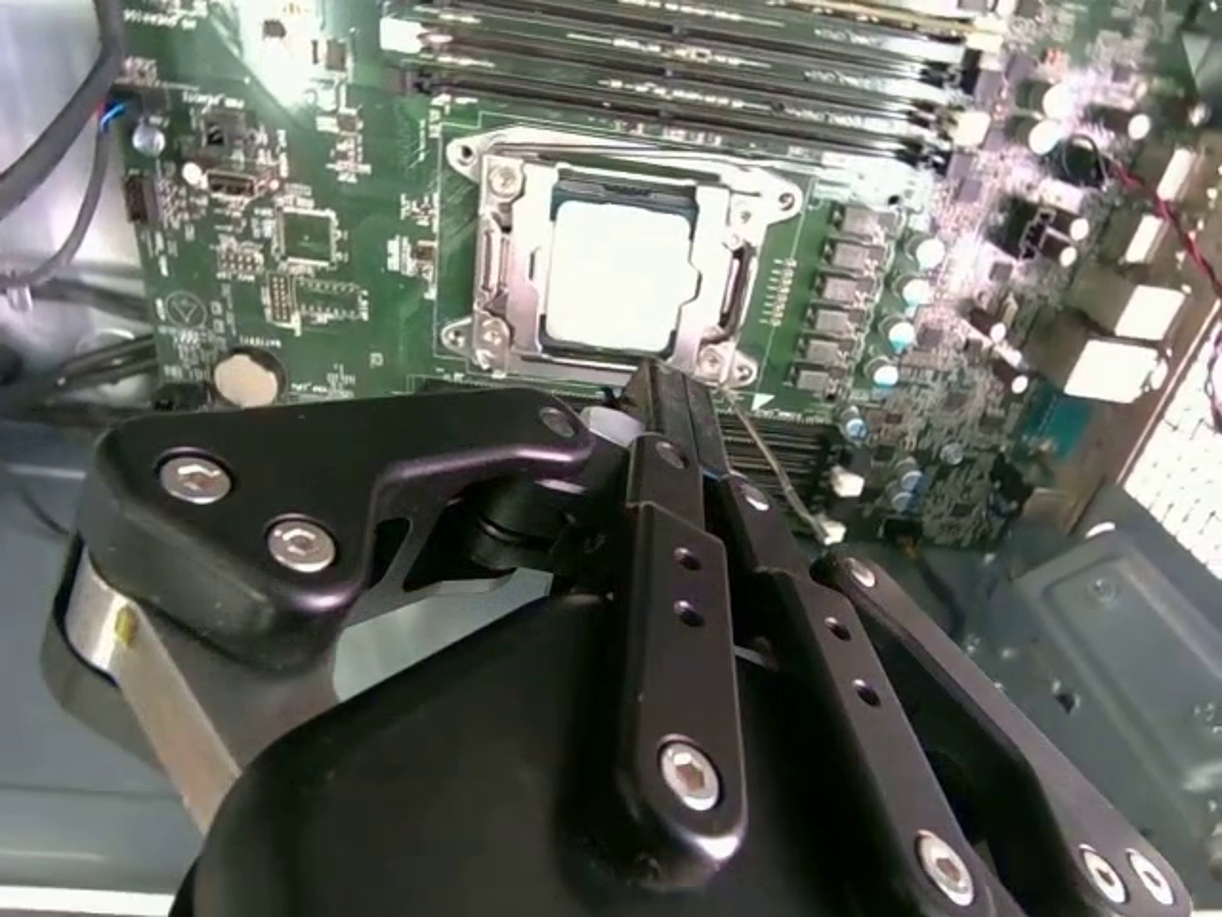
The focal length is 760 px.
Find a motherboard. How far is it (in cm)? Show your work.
Position in the image: (854, 211)
Edge pixels: (144, 273), (1192, 273)
Span in pixels = 1192 - 144 = 1048 px
Real span ≈ 31.0 cm
Distance from the camera = focal length × real span / span in pixels = 760 × 31.0 / 1048 = 22.5 cm
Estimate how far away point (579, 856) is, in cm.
6.0
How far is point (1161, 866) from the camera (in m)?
0.081
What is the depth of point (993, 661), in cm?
23.7
